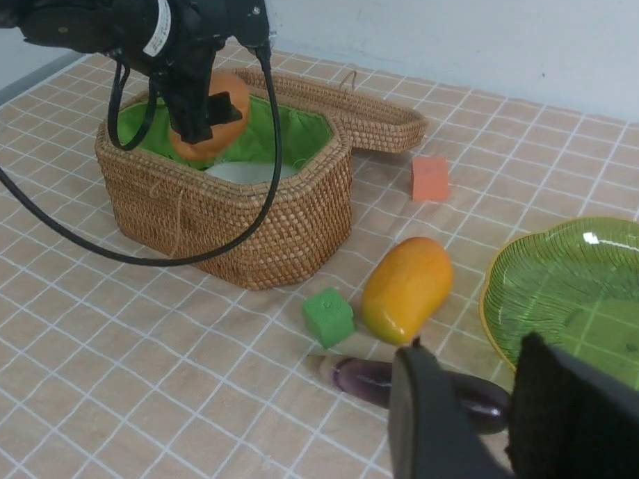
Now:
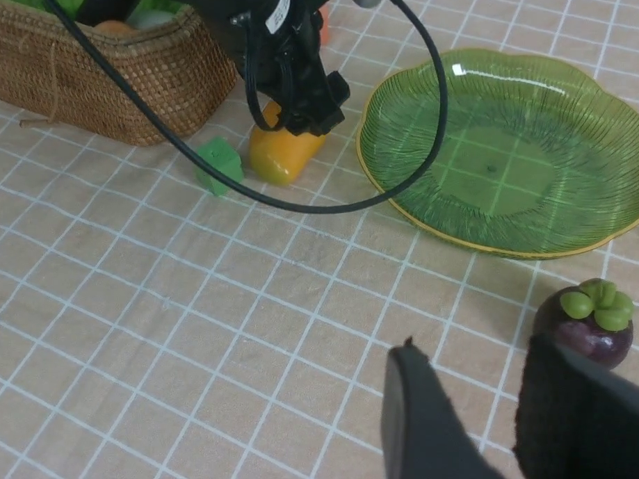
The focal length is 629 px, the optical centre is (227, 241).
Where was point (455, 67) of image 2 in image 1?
[586, 234]
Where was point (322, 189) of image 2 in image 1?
[440, 353]
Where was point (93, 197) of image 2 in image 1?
[201, 338]
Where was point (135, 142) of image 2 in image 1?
[246, 285]
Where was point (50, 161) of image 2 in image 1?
[163, 298]
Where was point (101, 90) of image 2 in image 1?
[220, 236]
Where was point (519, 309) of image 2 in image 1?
out of view
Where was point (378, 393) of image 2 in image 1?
out of view
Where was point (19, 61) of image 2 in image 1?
[146, 203]
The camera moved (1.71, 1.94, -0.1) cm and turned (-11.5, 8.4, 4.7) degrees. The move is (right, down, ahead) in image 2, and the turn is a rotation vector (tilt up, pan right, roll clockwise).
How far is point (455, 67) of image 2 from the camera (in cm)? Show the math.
Same point in image 1: (586, 234)
Lens distortion: small
With the camera's turn undone = (586, 234) rotated by (11.5, -8.4, -4.7) degrees = (473, 86)
Parallax in y = 86 - 67 = 19 px
Pixels from centre = 86 - 241 = -155 px
Depth = (focal length * move down - pixels from centre * move ahead) / parallax = (629 * 1.94 - (-155) * (-0.1)) / 19 = (1220.26 - 15.5) / 19 = 1204.76 / 19 = 63.4 cm
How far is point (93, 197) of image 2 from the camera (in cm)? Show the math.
Same point in image 1: (201, 338)
Lens distortion: small
With the camera's turn undone = (201, 338) rotated by (11.5, -8.4, -4.7) degrees = (111, 217)
Parallax in y = 217 - 197 = 20 px
Pixels from centre = 217 - 241 = -24 px
Depth = (focal length * move down - pixels from centre * move ahead) / parallax = (629 * 1.94 - (-24) * (-0.1)) / 20 = (1220.26 - 2.4) / 20 = 1217.86 / 20 = 60.9 cm
